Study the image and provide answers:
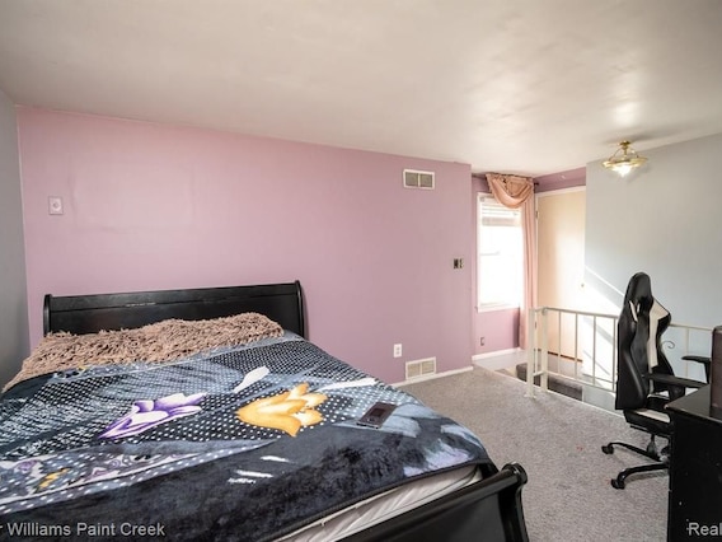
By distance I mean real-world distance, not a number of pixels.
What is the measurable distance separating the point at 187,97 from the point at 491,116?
1.98m

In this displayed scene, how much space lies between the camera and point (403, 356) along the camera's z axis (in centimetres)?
356

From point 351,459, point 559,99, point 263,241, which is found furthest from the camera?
point 263,241

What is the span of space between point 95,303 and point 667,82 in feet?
12.0

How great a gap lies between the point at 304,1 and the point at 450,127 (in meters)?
1.67

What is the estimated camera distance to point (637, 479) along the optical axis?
205 cm

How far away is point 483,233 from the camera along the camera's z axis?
464cm

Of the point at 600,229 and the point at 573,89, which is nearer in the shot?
the point at 573,89

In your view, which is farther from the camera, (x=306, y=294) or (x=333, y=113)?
(x=306, y=294)

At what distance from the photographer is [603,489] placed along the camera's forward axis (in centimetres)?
197

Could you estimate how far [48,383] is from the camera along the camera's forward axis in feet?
5.51

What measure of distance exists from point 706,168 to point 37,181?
501 cm

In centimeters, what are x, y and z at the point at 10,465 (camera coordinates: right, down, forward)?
(-97, 54, 101)

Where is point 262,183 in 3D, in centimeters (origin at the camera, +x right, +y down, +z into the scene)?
(-78, -69, 288)

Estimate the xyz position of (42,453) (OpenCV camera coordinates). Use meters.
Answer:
(-0.94, 0.54, 1.08)

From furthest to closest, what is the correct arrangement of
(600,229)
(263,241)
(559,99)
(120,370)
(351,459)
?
1. (600,229)
2. (263,241)
3. (559,99)
4. (120,370)
5. (351,459)

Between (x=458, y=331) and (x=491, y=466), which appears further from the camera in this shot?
(x=458, y=331)

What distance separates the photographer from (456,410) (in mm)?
2993

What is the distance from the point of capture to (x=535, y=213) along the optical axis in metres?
4.91

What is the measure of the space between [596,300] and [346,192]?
117 inches

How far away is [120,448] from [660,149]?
14.7 ft

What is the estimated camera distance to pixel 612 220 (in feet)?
12.3

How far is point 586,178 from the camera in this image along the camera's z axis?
3.91m
